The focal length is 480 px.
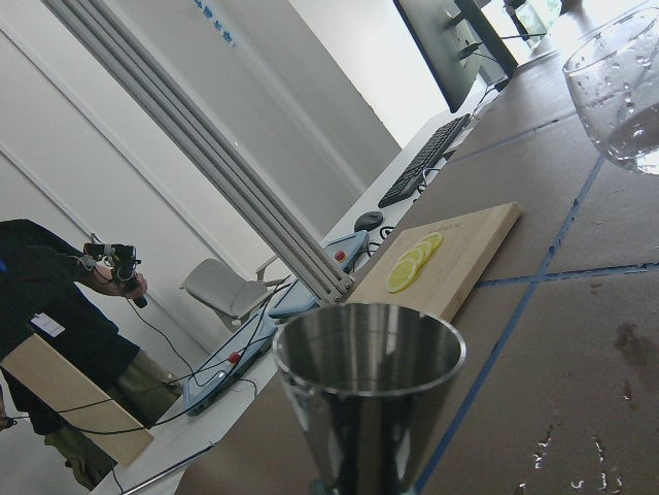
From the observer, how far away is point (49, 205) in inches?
92.97

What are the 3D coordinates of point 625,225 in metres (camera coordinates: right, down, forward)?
(0.298, -0.025, 0.482)

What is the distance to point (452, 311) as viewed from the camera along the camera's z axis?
1.825 ft

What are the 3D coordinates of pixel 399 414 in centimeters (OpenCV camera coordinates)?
(2.0, 4.7, 13.8)

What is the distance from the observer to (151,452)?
1.148 meters

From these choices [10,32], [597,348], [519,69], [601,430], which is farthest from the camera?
[10,32]

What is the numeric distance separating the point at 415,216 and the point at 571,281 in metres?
0.456

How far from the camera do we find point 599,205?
53.6cm

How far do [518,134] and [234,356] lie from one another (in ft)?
2.602

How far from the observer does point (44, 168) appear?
2367 millimetres

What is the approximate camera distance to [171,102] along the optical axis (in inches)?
28.27

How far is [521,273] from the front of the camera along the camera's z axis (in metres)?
0.537

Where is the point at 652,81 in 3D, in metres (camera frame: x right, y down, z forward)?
(0.193, -0.100, 0.284)

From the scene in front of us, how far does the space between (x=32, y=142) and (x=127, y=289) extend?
144.2cm

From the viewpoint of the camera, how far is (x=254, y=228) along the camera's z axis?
0.769m

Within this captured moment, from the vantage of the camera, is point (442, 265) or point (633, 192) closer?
point (633, 192)

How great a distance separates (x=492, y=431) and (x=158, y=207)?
2498 millimetres

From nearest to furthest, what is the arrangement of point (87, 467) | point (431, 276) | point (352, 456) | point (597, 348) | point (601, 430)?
point (352, 456)
point (601, 430)
point (597, 348)
point (431, 276)
point (87, 467)

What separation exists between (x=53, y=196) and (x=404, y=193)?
1.859 meters

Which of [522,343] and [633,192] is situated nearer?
[522,343]

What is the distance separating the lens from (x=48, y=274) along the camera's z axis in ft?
3.782

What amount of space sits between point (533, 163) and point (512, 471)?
52.0cm

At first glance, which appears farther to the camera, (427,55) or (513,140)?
(427,55)
